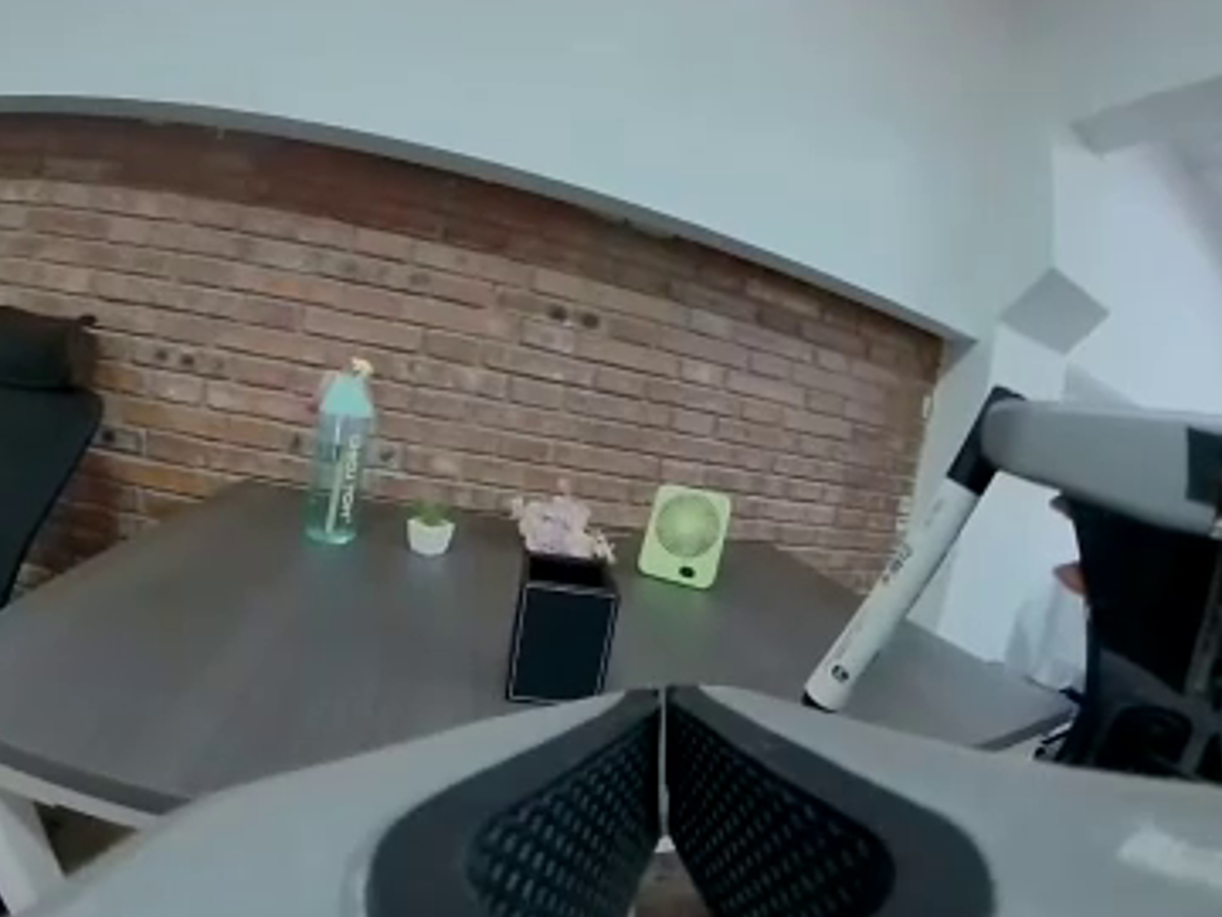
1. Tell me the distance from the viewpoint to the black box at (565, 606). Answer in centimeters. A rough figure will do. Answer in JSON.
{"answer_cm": 44}
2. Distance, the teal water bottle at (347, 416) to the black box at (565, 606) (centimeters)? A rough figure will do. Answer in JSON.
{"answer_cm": 49}
